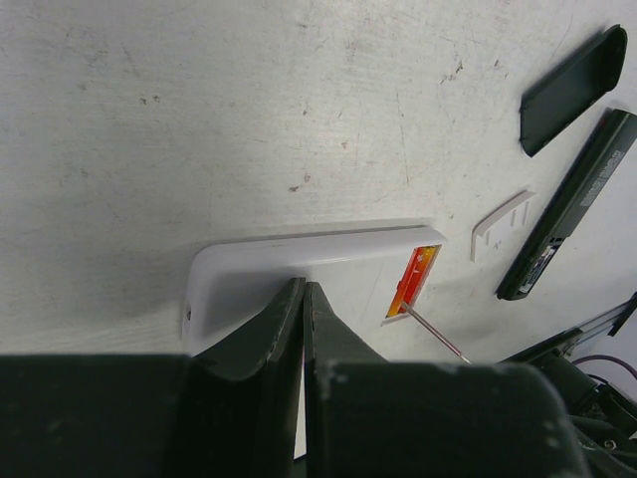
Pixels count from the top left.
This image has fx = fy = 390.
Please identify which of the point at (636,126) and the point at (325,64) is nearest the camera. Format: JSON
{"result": "point at (325,64)"}
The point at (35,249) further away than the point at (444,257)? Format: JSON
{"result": false}
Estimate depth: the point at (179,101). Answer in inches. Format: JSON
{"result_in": 4.3}
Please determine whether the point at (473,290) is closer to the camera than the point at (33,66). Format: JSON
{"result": false}
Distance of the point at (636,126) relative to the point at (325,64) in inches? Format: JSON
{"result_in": 9.2}
